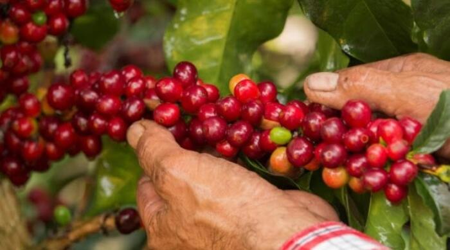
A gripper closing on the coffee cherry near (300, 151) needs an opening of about 1.5 cm.
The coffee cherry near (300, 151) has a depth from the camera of 53.6 cm.
